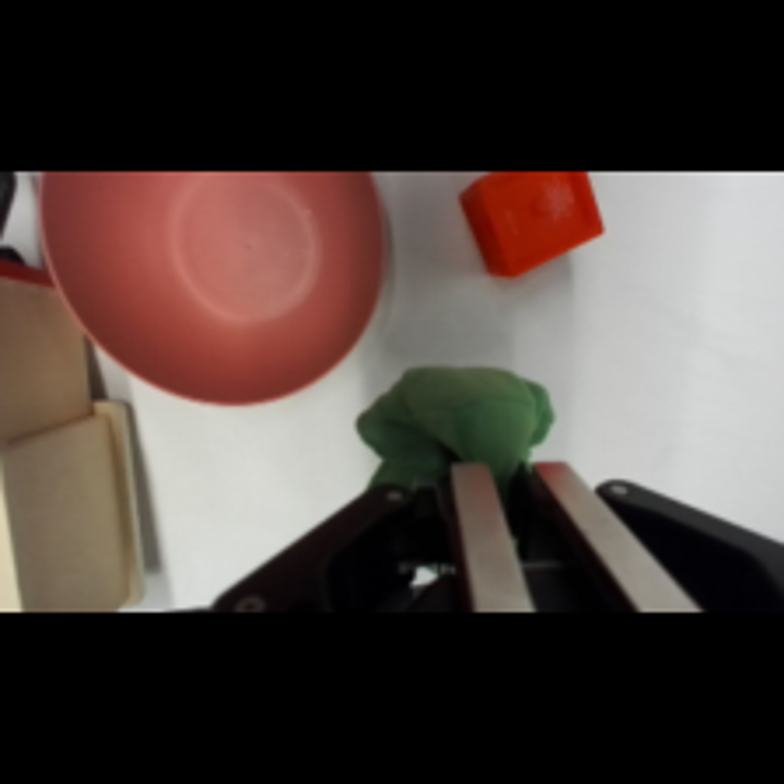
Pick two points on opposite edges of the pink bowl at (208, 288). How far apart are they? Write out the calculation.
Physical size: about 16.7 cm
Edges: (61, 288), (379, 288)
Size in pixels = 379 - 61 = 318 px
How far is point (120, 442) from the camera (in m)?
0.29
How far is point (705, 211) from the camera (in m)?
0.28
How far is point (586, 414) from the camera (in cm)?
32.0
